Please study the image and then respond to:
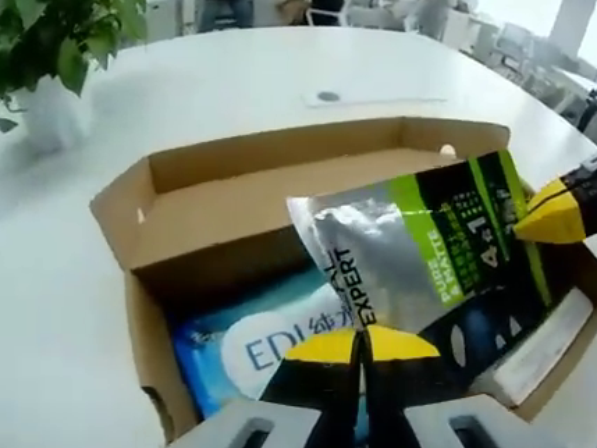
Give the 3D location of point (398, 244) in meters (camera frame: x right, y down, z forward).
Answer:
(0.049, 0.010, 0.139)

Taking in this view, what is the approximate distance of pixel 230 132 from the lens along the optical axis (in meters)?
0.377

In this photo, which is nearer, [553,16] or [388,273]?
[388,273]

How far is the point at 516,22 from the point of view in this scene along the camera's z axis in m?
2.879

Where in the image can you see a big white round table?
(31, 284)

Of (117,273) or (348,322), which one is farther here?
(117,273)

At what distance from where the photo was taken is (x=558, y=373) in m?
0.103

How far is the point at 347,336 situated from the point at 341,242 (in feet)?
0.146

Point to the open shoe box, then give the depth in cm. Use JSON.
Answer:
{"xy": [171, 201], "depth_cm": 23.7}

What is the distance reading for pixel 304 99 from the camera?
449 millimetres

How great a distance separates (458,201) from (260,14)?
300.0cm

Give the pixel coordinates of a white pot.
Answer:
(54, 118)

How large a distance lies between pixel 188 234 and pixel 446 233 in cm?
14.6

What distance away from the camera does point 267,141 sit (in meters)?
0.288

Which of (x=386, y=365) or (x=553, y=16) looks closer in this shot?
(x=386, y=365)

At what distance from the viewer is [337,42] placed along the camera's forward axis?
713mm

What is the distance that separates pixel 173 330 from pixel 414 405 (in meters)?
0.153

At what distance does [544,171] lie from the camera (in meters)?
0.356

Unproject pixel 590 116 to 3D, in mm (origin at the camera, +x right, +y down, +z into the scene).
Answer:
(943, -345, 553)

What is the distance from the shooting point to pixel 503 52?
308.1cm
